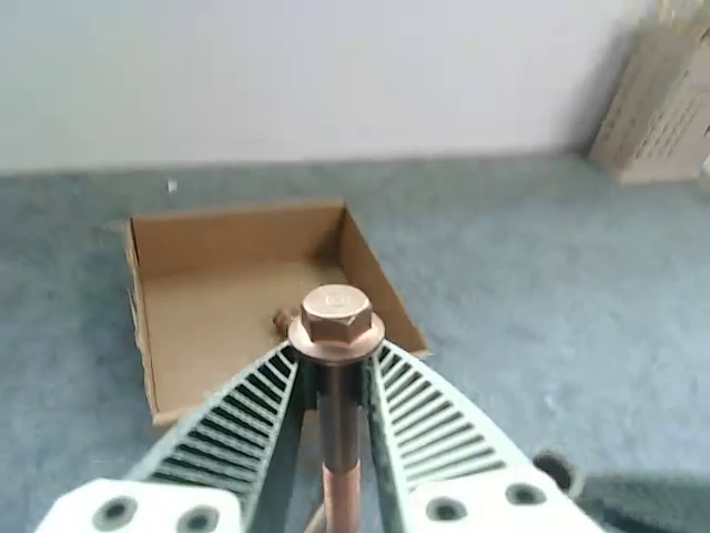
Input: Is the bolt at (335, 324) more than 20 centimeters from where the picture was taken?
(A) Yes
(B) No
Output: (B)
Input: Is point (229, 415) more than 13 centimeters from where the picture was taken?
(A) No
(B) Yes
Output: (A)
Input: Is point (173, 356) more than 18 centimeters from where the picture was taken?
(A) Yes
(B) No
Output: (A)
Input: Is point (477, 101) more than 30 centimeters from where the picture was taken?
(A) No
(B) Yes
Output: (B)
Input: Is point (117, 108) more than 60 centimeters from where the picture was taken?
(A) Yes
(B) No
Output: (B)
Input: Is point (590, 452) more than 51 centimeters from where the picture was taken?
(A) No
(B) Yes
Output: (A)
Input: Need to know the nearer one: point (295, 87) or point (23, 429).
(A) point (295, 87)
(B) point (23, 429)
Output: (B)
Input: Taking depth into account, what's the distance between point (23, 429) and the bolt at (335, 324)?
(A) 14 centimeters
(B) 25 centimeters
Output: (B)
